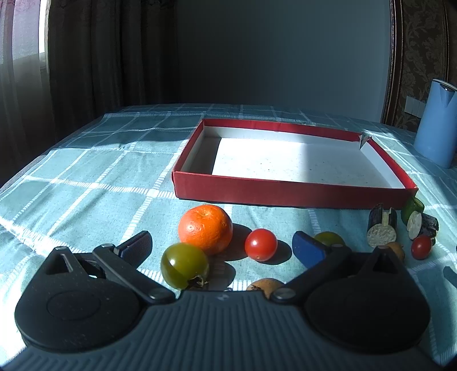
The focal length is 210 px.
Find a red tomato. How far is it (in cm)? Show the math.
Position in the image: (260, 245)
Edges: (246, 237), (276, 252)
Size in pixels = √((276 − 246)² + (252 − 237)²) = 34 px
Real size ≈ 2.6 cm
Depth = focal length × real size / size in pixels = 210 × 2.6 / 34 = 16.1 cm
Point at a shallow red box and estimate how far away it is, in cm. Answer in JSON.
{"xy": [286, 192], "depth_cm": 20.7}
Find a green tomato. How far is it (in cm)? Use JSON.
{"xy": [184, 265], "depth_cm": 12.8}
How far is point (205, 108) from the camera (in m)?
0.581
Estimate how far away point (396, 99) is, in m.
0.737
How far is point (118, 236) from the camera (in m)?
0.178
